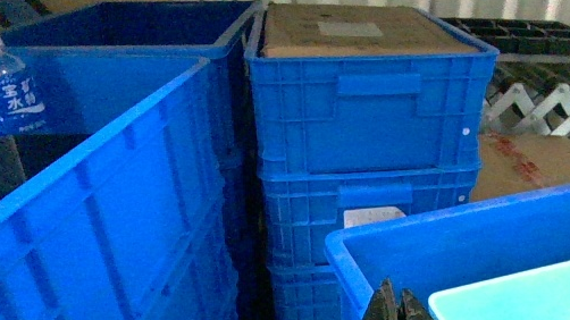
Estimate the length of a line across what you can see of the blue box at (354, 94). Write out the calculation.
Actual span: about 29.6 cm
Opposite edges: (253, 94), (482, 95)
Span in pixels = sqrt((482 - 253)^2 + (95 - 94)^2) = 229 px
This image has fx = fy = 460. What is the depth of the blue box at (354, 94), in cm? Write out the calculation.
Depth = focal length * actual span / span in pixels = 460 * 29.6 / 229 = 59.5 cm
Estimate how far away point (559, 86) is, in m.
1.094
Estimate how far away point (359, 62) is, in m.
0.556
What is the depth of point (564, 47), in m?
1.183
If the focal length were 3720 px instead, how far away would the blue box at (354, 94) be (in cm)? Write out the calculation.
Depth = focal length * actual span / span in pixels = 3720 * 29.6 / 229 = 480.8 cm
